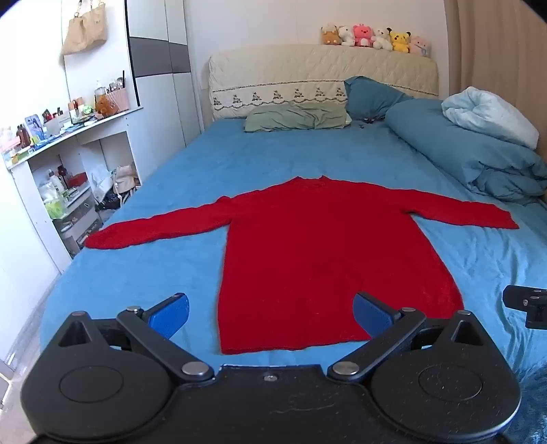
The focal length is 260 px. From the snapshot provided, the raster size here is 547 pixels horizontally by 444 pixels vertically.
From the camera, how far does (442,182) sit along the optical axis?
2.269 feet

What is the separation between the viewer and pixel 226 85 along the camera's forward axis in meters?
1.611

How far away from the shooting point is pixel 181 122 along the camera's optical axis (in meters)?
1.507

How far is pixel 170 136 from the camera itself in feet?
4.486

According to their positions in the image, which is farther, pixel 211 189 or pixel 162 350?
pixel 211 189

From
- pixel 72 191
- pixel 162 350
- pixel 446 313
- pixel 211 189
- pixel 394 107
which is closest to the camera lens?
pixel 162 350

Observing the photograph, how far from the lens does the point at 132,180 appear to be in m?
1.089

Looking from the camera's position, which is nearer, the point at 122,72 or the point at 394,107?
the point at 122,72

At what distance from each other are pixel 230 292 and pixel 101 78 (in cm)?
121.1

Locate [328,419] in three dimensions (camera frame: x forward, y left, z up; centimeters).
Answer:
(4.4, -1.2, -4.0)

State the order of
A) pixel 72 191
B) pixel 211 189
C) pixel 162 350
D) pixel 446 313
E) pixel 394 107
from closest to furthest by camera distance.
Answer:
pixel 162 350 < pixel 446 313 < pixel 211 189 < pixel 72 191 < pixel 394 107

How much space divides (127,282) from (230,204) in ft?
1.070

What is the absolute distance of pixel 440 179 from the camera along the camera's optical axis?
0.712 meters

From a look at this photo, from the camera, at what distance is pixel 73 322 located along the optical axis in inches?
2.72

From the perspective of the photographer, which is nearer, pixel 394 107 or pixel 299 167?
pixel 299 167

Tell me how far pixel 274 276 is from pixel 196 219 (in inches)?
10.93

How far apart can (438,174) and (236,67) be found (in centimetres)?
154.9

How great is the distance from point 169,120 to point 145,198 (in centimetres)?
84.6

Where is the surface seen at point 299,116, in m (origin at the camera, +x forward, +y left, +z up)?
(1.361, -0.165, 0.700)

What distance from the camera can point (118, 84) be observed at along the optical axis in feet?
2.828

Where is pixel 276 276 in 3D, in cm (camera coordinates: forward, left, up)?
(42.6, -0.8, -6.9)

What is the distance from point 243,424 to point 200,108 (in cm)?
211.4

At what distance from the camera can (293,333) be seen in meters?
0.333
